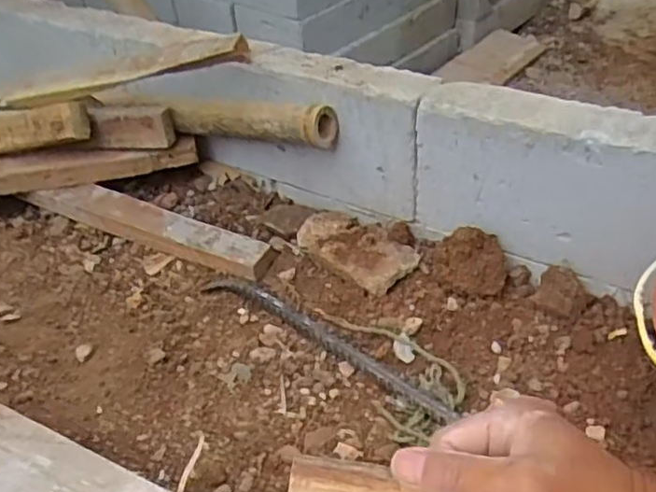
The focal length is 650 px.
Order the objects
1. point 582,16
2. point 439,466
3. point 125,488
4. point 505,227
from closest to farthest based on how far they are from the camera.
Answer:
1. point 439,466
2. point 125,488
3. point 505,227
4. point 582,16

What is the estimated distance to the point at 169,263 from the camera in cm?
101.6

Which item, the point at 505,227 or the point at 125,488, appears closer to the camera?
the point at 125,488

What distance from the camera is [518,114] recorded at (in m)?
0.81

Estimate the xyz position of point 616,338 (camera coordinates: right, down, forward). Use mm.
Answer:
(362, 116, 801)

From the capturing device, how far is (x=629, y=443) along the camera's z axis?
2.288 ft

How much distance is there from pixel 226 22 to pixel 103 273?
0.78 metres

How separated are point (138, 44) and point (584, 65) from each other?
138.6cm

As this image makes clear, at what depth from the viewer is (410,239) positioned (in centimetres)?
96.6

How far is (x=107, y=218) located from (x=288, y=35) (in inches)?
24.40

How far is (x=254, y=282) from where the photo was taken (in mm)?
966

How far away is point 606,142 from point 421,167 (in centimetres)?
26.0

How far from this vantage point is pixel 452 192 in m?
0.92

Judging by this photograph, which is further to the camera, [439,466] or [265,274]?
[265,274]

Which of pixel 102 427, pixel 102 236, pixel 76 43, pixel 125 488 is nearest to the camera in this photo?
pixel 125 488

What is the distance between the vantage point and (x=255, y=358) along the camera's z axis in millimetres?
828

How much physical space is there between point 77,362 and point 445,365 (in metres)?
0.44

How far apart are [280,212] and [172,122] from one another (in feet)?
0.79

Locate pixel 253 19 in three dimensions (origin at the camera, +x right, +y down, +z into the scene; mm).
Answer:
(-162, -494, 1430)

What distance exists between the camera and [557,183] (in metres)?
0.81

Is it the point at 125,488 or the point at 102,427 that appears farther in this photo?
the point at 102,427

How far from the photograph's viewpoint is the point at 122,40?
115.7cm

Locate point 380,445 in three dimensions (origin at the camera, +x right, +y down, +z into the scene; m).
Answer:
(0.057, 0.216, 0.700)
